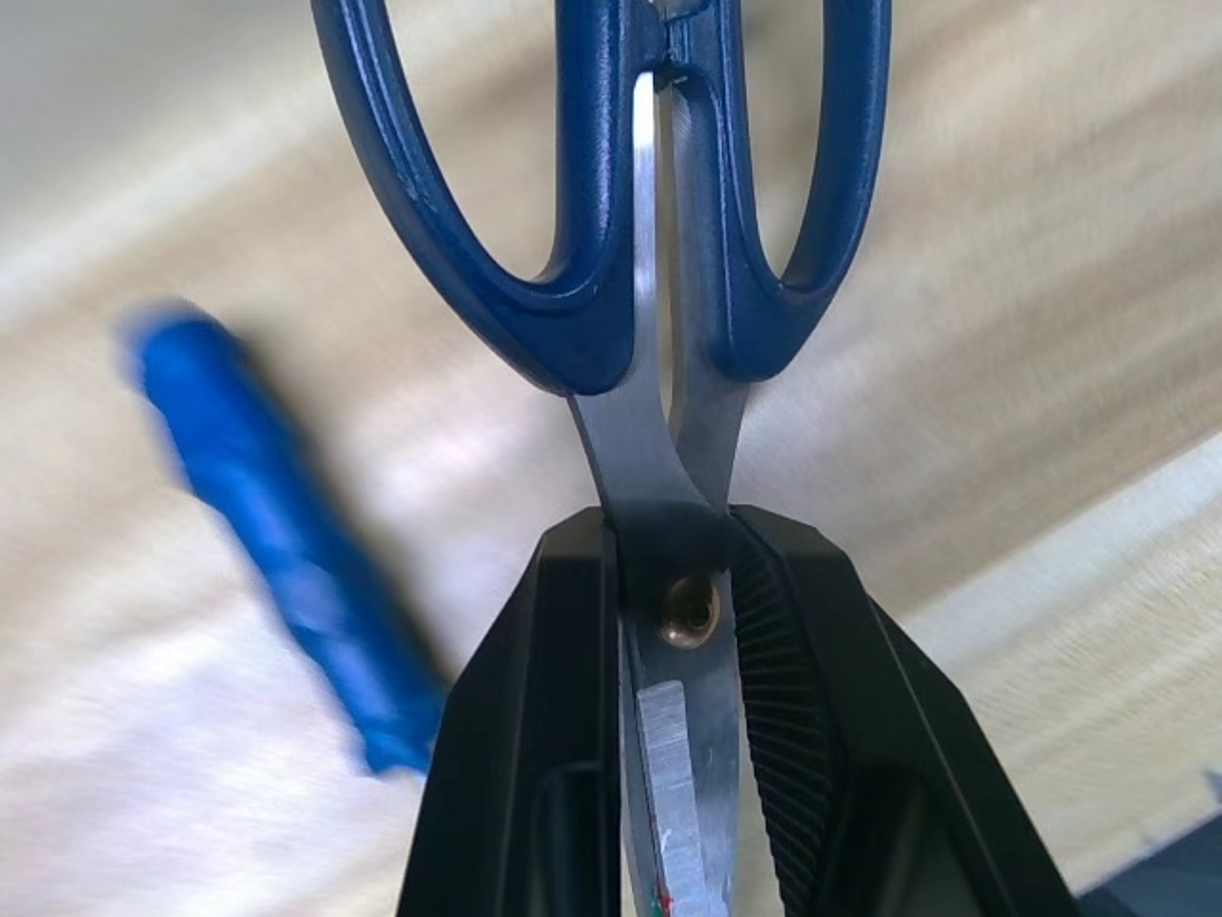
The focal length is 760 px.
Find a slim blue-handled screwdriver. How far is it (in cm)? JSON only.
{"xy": [287, 535], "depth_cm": 12.9}
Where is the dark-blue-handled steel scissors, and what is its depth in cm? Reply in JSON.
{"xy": [659, 327], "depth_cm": 9.6}
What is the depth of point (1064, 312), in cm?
13.4
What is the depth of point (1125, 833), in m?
0.135
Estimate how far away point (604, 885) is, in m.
0.063
